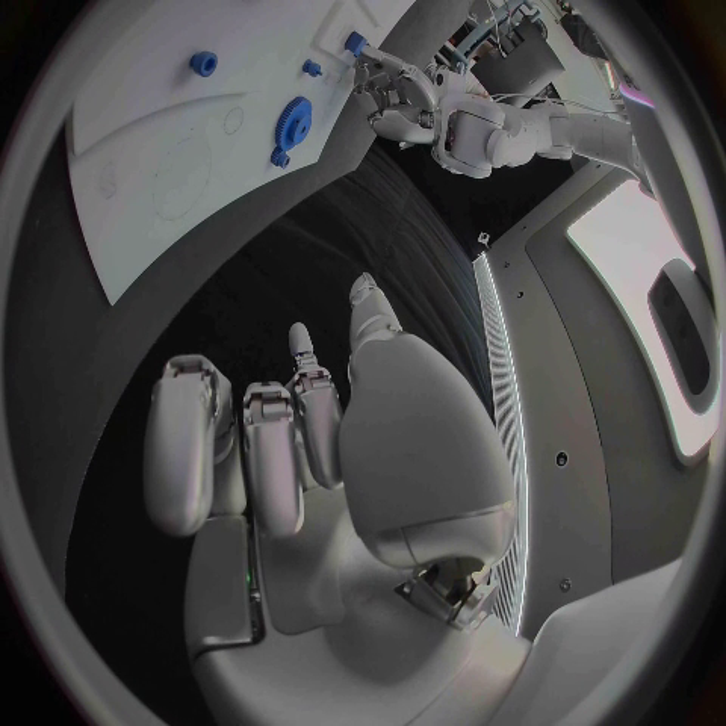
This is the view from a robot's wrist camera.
[request] What is the depth value of the spot at x=416, y=298?
Options: 44.6 inches | 65.3 inches
[reply] 44.6 inches
[request] What is the depth value of the spot at x=206, y=259?
Options: 8.9 inches | 13.4 inches | 20.3 inches | 30.7 inches
[reply] 8.9 inches
[request] What is the depth value of the spot at x=459, y=250?
Options: 89.4 inches | 160.2 inches
[reply] 89.4 inches
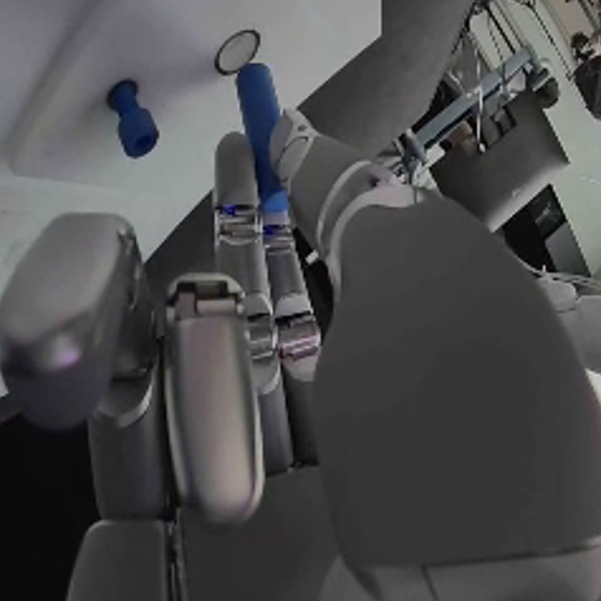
[request] What is the depth value of the spot at x=190, y=107?
Options: 3.5 inches | 5.7 inches
[reply] 5.7 inches
[request] What is the depth value of the spot at x=460, y=132?
Options: 98.6 inches | 47.9 inches
[reply] 47.9 inches
[request] What is the depth value of the spot at x=238, y=23?
Options: 4.7 inches | 3.3 inches
[reply] 4.7 inches
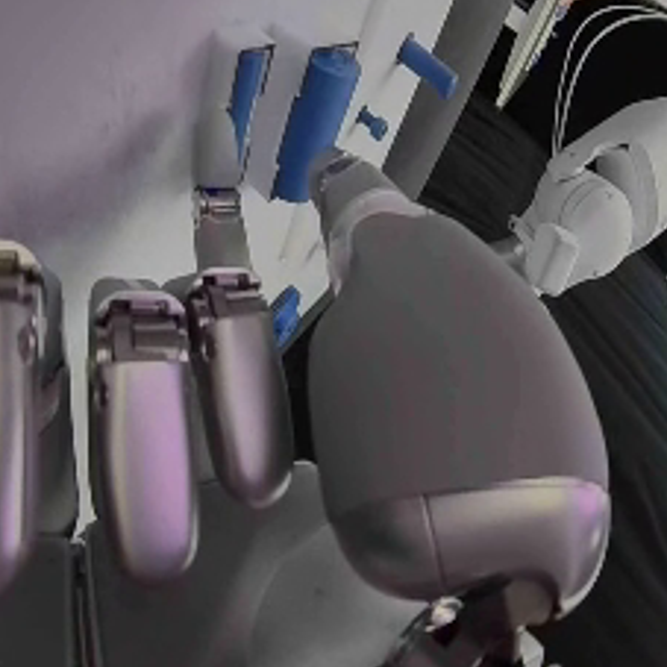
[request] What is the depth value of the spot at x=160, y=113?
Options: 6.5 inches | 4.6 inches
[reply] 4.6 inches
[request] What is the depth value of the spot at x=48, y=215?
Options: 4.0 inches | 2.2 inches
[reply] 4.0 inches
[request] What is the depth value of the block at pixel x=298, y=113?
Options: 6.1 inches | 3.3 inches | 1.0 inches | 1.8 inches
[reply] 6.1 inches
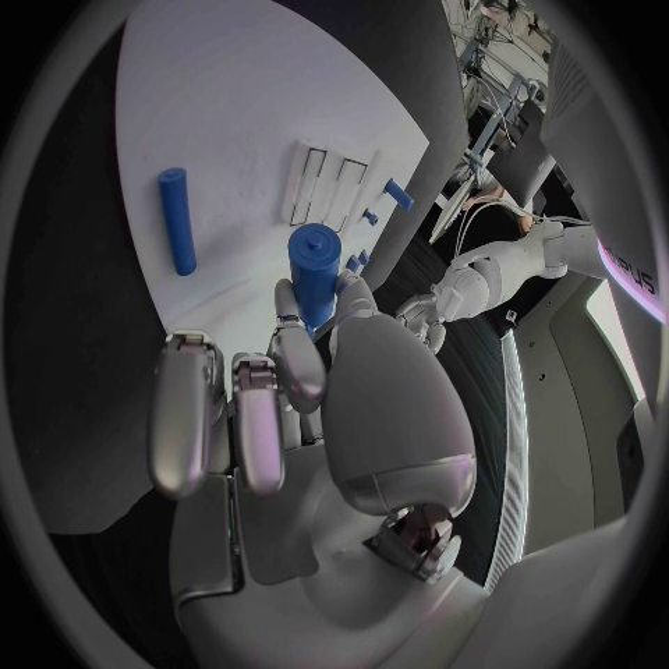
[request] What is the depth value of the spot at x=443, y=142?
Options: 11.1 inches | 6.3 inches
[reply] 11.1 inches
[request] What is the depth value of the spot at x=232, y=166?
Options: 3.4 inches | 1.1 inches | 2.0 inches
[reply] 3.4 inches
[request] What is the depth value of the spot at x=278, y=181?
Options: 14.7 inches | 4.8 inches | 8.4 inches
[reply] 4.8 inches
